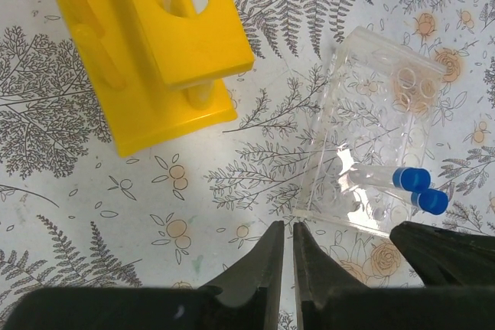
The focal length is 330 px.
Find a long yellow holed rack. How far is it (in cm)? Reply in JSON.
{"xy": [157, 53], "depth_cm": 12.7}
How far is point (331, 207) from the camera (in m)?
0.245
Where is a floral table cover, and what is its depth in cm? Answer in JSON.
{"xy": [88, 217], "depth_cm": 19.9}
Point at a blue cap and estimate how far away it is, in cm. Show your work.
Location: (410, 178)
Endpoints: (392, 179), (430, 179)
Span in the image = 430 − 392 = 38 px
True span ≈ 1.8 cm
Distance = focal length × true span ÷ span in the image = 330 × 1.8 ÷ 38 = 15.6 cm
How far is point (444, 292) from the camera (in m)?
0.034
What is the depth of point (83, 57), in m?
0.190
